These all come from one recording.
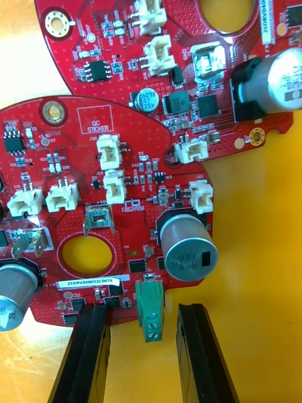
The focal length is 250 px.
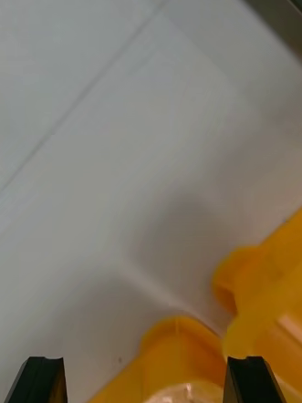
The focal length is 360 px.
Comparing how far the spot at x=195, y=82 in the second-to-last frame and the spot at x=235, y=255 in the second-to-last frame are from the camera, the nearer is the spot at x=195, y=82 in the second-to-last frame.
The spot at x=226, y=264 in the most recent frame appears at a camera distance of 9 inches.
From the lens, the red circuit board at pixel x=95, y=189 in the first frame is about 3 inches away.
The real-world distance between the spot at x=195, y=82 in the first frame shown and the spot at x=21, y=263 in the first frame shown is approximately 4 inches.
